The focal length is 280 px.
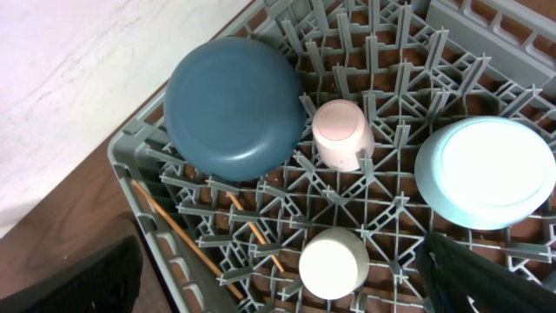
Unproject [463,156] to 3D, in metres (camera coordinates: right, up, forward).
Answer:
(0.177, -0.001, 0.264)

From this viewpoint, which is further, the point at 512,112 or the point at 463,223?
the point at 512,112

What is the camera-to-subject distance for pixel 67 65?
0.43 metres

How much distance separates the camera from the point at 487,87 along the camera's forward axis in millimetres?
357

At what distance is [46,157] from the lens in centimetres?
52.6

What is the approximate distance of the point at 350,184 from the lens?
1.242ft

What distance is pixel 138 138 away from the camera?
1.467 feet

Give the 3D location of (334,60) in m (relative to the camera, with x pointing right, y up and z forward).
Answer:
(0.092, 0.147, 0.435)

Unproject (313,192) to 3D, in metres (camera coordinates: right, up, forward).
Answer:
(0.052, -0.052, 0.390)

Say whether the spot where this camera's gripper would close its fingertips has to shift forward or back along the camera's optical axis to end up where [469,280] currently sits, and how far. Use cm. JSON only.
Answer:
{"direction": "back", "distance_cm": 2.4}

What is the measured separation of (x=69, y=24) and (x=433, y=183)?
509mm

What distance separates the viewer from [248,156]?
1.150ft

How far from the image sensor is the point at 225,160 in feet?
1.16

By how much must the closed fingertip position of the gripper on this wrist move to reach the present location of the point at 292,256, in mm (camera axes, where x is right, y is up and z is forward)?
(23, -101, 286)

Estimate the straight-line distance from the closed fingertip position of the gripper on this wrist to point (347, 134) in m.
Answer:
0.22

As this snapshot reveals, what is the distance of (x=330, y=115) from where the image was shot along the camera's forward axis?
30.8 centimetres

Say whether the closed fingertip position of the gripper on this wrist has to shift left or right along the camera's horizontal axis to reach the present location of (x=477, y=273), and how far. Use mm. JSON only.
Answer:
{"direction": "right", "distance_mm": 50}

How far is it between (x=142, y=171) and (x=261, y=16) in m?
0.30

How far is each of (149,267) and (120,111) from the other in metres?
0.30

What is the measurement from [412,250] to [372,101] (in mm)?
191

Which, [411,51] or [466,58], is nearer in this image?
[466,58]

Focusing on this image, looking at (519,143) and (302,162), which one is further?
(302,162)

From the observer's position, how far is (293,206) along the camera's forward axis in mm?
393

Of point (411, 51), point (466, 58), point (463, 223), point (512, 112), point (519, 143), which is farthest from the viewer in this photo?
point (411, 51)

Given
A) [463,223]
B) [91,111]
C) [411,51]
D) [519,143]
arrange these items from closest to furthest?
[519,143] → [463,223] → [411,51] → [91,111]

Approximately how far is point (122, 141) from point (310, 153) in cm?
28.7

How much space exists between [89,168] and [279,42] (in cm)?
45.0
